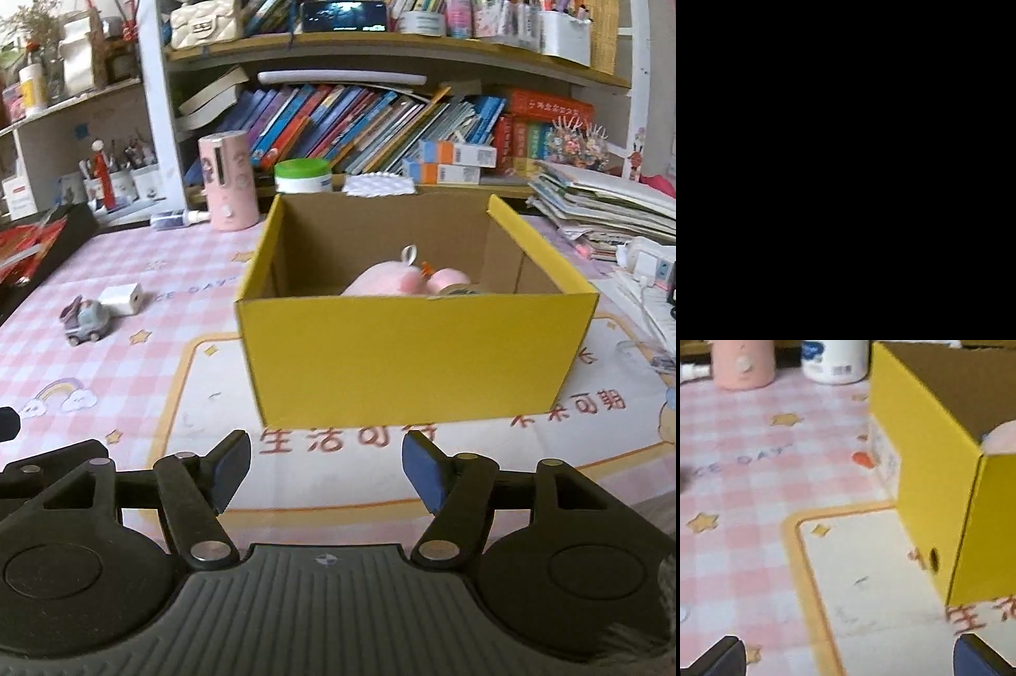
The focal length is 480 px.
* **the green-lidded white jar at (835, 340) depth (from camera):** 60 cm.
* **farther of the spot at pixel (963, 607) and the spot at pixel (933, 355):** The spot at pixel (933, 355).
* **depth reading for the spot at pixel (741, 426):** 53 cm.
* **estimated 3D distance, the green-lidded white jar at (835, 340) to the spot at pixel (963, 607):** 41 cm.
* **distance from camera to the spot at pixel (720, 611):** 31 cm.
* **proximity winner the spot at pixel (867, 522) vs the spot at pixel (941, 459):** The spot at pixel (941, 459).
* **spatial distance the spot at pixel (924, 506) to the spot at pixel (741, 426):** 28 cm.
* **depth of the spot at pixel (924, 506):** 34 cm.
